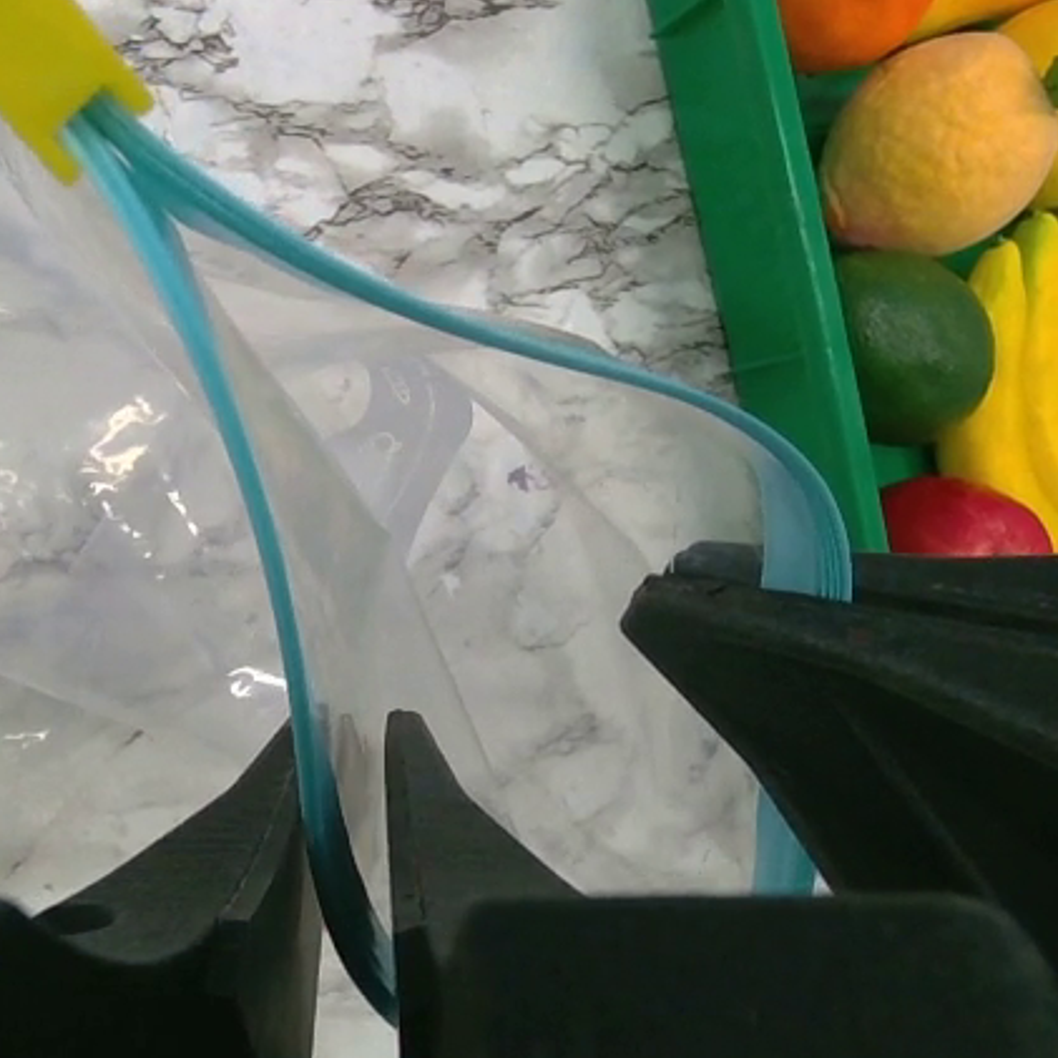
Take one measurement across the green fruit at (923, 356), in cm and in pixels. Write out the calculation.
Real size: about 6.5 cm
Endpoints: (903, 253), (939, 431)
Size in pixels = sqrt((939 - 903)^2 + (431 - 253)^2) = 182 px
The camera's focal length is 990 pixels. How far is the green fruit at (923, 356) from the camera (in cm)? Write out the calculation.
Distance from the camera = focal length * real size / size in pixels = 990 * 6.5 / 182 = 35.4 cm
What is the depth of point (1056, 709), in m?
0.096
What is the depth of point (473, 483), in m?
0.348
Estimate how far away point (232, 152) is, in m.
0.311
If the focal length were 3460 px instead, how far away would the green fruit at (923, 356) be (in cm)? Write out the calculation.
Distance from the camera = focal length * real size / size in pixels = 3460 * 6.5 / 182 = 123.6 cm
